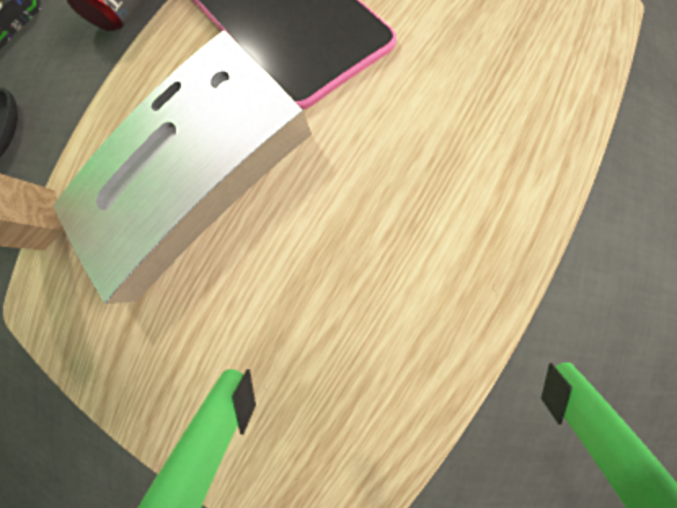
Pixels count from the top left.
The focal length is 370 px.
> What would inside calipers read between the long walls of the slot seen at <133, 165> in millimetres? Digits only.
12
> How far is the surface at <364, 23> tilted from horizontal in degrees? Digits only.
0
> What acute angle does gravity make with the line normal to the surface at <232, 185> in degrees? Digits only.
90
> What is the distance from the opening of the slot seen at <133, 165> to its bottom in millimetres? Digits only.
6
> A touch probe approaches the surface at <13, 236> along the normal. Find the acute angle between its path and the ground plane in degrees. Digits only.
0
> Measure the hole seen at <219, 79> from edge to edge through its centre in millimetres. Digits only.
11
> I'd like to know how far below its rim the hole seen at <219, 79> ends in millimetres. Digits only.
6
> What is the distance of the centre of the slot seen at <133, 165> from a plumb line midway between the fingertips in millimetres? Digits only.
147
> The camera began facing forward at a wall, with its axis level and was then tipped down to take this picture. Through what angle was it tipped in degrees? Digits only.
85
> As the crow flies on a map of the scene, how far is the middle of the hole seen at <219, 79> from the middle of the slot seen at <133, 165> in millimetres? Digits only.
58
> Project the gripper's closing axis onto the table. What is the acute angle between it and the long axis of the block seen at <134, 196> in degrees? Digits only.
42
